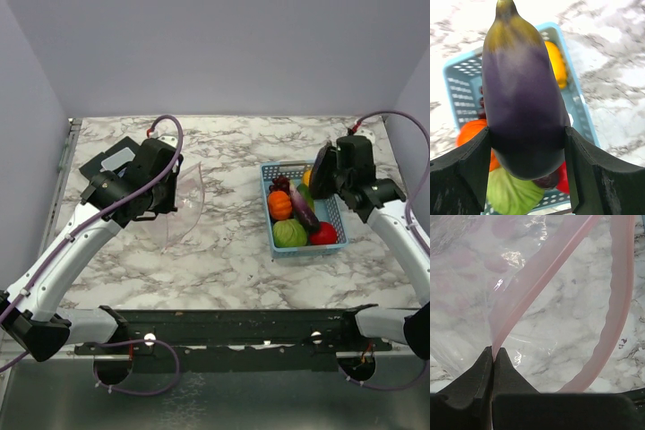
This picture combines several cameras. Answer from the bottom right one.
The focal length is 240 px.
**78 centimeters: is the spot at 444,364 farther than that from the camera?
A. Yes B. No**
B. No

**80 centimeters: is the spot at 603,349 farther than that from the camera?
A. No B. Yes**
A. No

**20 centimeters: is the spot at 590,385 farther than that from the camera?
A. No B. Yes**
B. Yes

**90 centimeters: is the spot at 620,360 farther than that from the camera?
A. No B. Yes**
A. No

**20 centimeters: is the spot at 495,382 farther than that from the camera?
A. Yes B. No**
B. No

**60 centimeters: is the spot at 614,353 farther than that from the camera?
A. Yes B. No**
B. No

